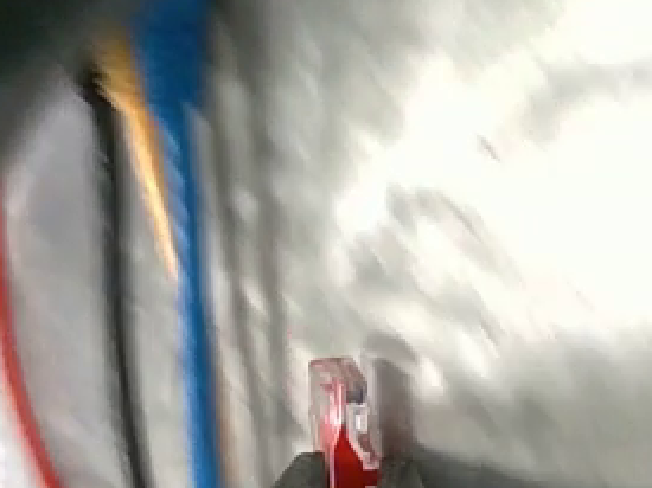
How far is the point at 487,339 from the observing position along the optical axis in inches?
4.94

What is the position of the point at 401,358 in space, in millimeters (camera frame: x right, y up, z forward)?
(12, -18, 142)

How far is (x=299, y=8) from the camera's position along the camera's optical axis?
144 millimetres

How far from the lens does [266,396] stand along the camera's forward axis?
0.180m

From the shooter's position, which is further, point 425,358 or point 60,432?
point 60,432

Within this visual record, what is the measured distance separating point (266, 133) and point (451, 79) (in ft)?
0.152

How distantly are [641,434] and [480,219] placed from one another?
0.113ft

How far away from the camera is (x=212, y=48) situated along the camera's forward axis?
0.168 m

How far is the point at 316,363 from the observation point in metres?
0.157

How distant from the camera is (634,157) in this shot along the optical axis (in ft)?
0.328

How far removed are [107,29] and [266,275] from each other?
0.050m

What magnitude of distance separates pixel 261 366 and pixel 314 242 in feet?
0.117

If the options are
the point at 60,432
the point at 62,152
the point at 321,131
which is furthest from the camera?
the point at 60,432

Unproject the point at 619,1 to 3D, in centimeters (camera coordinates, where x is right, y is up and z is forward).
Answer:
(3.0, 2.5, 9.8)

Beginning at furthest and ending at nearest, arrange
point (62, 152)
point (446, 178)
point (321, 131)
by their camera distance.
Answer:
point (62, 152)
point (321, 131)
point (446, 178)

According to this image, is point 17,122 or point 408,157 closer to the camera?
point 408,157

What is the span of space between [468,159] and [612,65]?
0.084 ft

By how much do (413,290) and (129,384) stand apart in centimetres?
12.1

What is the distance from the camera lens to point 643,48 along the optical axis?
97 millimetres

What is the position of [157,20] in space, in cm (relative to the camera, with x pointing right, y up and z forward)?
(-2.5, 3.4, 14.9)

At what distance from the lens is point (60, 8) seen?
142 millimetres

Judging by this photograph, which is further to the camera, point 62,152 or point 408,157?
point 62,152

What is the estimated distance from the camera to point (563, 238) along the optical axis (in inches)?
4.34
